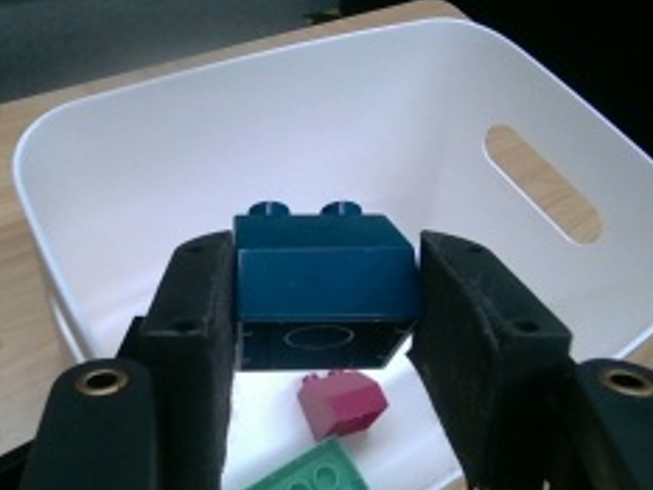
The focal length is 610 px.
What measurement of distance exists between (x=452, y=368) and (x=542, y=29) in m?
1.110

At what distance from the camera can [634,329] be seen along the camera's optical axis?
0.284 metres

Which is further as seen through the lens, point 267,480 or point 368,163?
point 368,163

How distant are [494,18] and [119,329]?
1033 millimetres

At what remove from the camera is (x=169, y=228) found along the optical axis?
31.2cm

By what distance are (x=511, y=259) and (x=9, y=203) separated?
1.002 ft

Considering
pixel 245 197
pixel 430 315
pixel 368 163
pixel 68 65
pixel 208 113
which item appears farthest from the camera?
pixel 68 65

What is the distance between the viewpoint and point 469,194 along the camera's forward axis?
1.251ft

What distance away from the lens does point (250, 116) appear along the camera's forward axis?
0.290 metres

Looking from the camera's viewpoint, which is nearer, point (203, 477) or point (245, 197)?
point (203, 477)

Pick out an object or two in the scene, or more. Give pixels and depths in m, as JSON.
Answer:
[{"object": "blue brick", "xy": [323, 281], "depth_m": 0.100}, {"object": "red brick", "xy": [343, 404], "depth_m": 0.301}]

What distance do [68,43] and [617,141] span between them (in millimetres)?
1390

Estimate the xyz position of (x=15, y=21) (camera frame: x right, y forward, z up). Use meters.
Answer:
(-0.747, 1.386, 0.540)

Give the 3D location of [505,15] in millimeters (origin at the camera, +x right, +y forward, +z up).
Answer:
(318, 1124, 412)

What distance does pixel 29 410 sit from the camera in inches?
11.39

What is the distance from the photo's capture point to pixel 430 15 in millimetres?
627

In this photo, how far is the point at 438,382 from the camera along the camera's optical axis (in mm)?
94

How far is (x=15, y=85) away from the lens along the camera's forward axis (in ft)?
4.134
